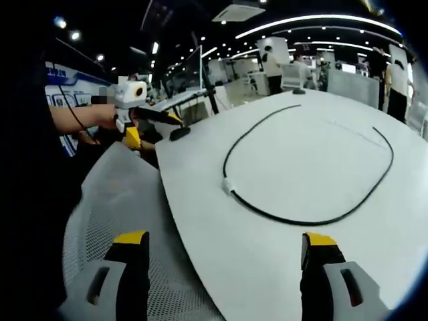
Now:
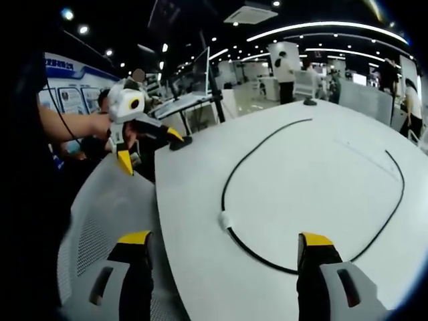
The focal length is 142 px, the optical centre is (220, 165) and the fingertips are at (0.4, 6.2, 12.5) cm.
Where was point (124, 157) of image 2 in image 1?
[132, 132]
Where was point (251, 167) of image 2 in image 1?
[247, 144]
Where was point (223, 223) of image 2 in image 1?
[226, 188]
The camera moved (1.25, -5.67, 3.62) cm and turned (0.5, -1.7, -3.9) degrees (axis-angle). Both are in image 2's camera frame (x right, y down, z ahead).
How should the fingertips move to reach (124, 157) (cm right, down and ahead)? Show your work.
Same point in image 1: (132, 132)
Lens distortion: too large to triangulate
Depth ≈ 20.2 cm
Right of the camera ≈ -16.5 cm
Down from the camera ≈ -1.4 cm
Offset = (right, down, depth) - fingertips = (-16.5, -1.4, 20.2) - (0.4, 6.2, 12.5) = (-16.9, -7.6, 7.7) cm
Between the fingers? no
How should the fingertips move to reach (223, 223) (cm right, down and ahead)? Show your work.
Same point in image 1: (226, 188)
Lens distortion: too large to triangulate
Depth ≈ 24.2 cm
Right of the camera ≈ 0.6 cm
Down from the camera ≈ 10.5 cm
Offset = (right, down, depth) - fingertips = (0.6, 10.5, 24.2) - (0.4, 6.2, 12.5) = (0.2, 4.3, 11.7) cm
Between the fingers? no
